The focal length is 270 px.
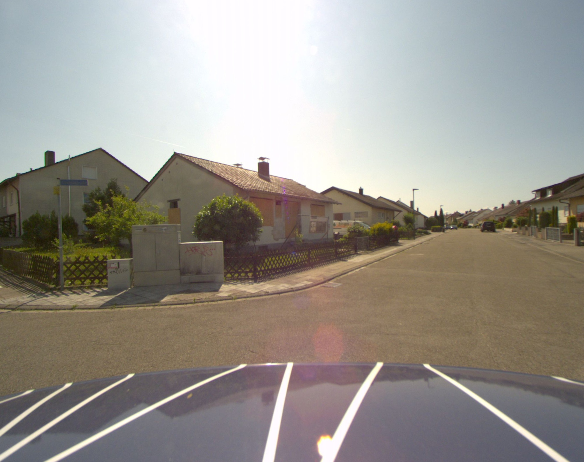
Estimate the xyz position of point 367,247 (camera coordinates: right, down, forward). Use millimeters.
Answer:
(4881, 1044, 17107)

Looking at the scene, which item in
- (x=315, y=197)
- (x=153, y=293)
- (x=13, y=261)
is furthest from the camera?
(x=315, y=197)

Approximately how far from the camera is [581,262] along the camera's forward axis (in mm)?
10927

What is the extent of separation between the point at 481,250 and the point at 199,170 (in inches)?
659

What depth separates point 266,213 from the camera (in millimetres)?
15603

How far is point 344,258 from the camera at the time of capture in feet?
42.2

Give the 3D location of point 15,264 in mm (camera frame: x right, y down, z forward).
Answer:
(-9578, 1163, 9155)

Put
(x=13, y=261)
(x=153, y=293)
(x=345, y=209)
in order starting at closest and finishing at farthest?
(x=153, y=293) < (x=13, y=261) < (x=345, y=209)

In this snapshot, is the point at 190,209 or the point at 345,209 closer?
the point at 190,209

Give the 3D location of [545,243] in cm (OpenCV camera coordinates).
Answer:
(1904, 92, 2002)

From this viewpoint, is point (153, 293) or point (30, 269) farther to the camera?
point (30, 269)

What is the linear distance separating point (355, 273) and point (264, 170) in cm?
1368

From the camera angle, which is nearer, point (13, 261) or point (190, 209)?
point (13, 261)

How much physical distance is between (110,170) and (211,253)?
93.9ft

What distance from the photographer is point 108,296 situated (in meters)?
6.52

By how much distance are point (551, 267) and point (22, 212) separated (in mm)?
35941

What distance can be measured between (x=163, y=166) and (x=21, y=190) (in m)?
17.2

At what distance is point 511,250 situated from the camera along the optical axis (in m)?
16.0

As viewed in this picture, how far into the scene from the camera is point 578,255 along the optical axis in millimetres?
12903

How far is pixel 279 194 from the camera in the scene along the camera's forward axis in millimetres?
17207

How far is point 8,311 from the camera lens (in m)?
5.60

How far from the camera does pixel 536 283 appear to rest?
7412mm

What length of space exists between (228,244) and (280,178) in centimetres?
1417
